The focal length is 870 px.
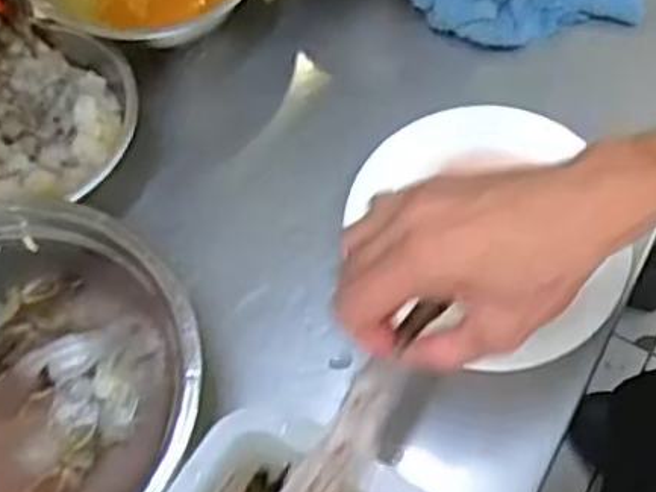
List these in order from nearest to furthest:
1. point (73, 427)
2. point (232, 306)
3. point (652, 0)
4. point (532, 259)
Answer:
point (532, 259)
point (73, 427)
point (232, 306)
point (652, 0)

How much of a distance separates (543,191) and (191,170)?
332 millimetres

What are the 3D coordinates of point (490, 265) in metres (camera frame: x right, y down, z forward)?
(0.072, 0.009, 0.377)

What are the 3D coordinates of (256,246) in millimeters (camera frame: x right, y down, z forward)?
(-48, 0, 622)

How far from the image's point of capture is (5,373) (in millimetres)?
551

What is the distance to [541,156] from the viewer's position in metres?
0.609

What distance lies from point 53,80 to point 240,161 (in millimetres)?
136

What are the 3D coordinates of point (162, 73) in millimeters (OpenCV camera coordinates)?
(-121, -130, 674)

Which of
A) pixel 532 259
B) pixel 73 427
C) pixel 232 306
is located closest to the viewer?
pixel 532 259

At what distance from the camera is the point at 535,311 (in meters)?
0.384

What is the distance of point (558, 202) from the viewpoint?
375mm

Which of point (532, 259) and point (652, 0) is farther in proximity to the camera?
point (652, 0)

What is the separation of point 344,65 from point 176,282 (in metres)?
0.252

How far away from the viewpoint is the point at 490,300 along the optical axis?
38.2 centimetres

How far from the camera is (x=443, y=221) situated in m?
0.379

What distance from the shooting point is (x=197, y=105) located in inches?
26.57

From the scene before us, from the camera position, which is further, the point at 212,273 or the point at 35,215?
the point at 212,273

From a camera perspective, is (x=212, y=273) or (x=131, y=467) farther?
(x=212, y=273)

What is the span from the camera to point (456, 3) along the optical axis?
64.1 centimetres

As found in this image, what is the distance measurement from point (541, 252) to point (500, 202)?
0.095ft

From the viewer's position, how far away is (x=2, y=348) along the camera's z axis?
0.548 metres

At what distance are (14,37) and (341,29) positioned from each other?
0.233 meters

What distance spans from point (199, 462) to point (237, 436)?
23 mm
